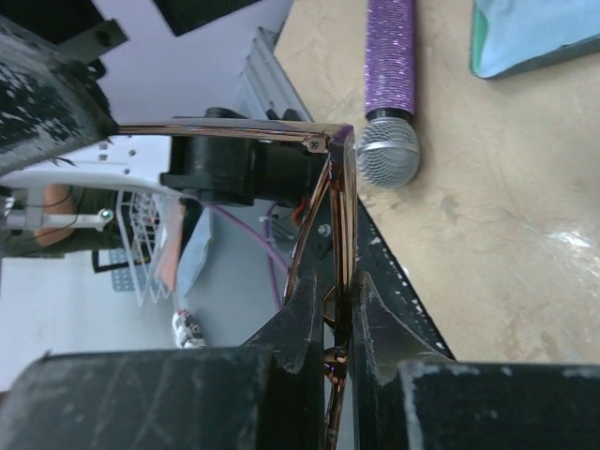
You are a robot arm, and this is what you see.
Which object, point x=321, y=113 or point x=67, y=160, has more distance to the camera?
Answer:
Point x=321, y=113
Depth-wise, point x=474, y=189 or point x=148, y=54: which comes first?
Answer:
Point x=474, y=189
I'm trying to tell which is farther from the camera, point x=506, y=138 or point x=199, y=89.
Answer:
Point x=199, y=89
